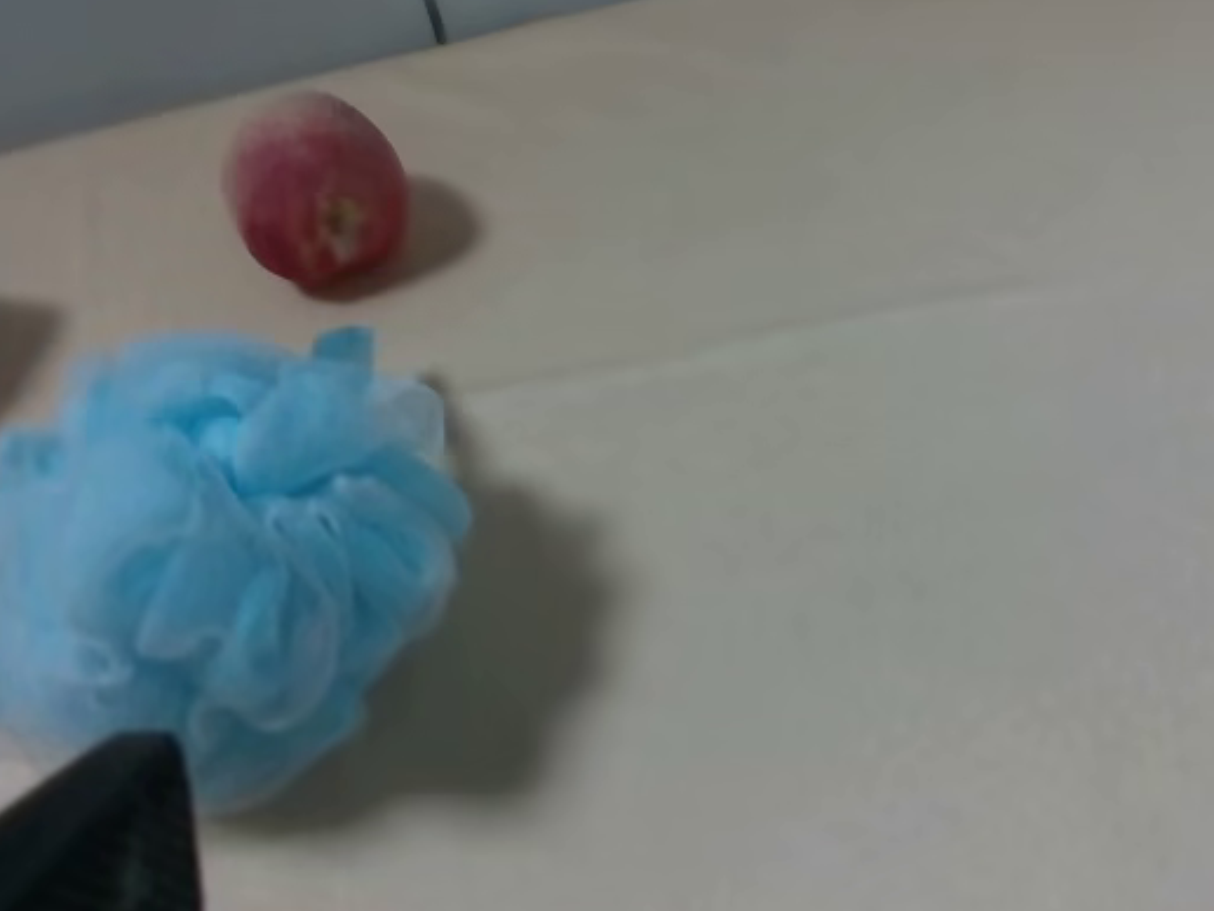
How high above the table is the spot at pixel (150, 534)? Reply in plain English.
It's 11.2 cm up.
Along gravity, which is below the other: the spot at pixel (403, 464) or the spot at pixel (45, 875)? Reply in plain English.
The spot at pixel (403, 464) is lower.
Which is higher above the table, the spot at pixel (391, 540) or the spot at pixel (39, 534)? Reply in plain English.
The spot at pixel (39, 534) is higher.
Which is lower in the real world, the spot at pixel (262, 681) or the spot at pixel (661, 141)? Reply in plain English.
The spot at pixel (661, 141) is lower.
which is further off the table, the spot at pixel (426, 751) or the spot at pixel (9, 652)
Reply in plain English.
It's the spot at pixel (9, 652).
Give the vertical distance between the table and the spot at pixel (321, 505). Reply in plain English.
Its height is 8.7 cm.
